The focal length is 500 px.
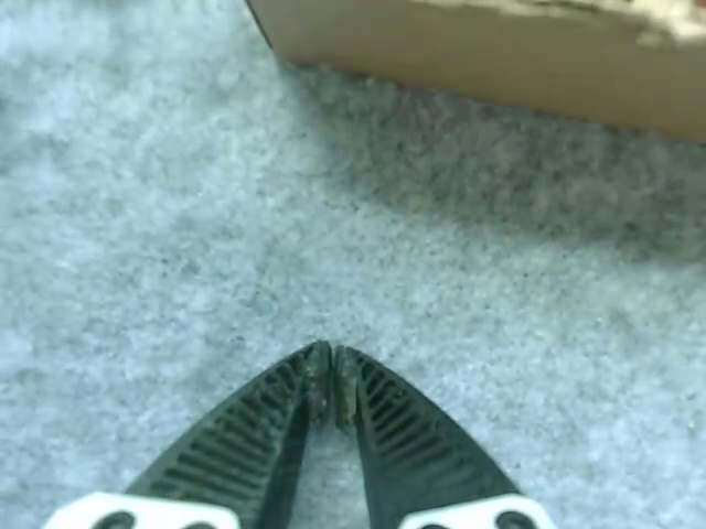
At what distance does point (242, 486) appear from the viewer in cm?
7.9

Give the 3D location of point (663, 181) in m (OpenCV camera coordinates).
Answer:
(0.070, -0.020, 0.117)

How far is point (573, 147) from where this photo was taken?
11.8 centimetres

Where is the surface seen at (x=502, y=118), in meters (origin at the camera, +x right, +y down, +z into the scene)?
(0.032, -0.035, 0.118)

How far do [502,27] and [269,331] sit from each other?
0.08 m

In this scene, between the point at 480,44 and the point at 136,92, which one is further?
the point at 136,92

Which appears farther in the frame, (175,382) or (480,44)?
(175,382)

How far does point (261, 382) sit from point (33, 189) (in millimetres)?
73

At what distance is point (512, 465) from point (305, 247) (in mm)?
73

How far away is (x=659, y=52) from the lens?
7.3 cm

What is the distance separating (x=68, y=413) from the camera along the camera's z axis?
0.397 ft

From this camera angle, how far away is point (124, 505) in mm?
70

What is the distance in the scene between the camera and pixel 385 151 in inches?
4.65

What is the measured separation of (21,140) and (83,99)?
1.8cm

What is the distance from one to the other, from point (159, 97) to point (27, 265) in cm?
5.1

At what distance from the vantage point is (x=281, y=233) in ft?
0.39

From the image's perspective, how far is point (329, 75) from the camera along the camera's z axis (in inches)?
4.62

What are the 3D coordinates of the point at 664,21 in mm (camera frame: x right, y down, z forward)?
(40, -33, 66)

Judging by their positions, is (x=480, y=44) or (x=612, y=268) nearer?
(x=480, y=44)

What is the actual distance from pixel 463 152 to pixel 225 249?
2.41 inches

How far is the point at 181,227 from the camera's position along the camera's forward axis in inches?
4.69
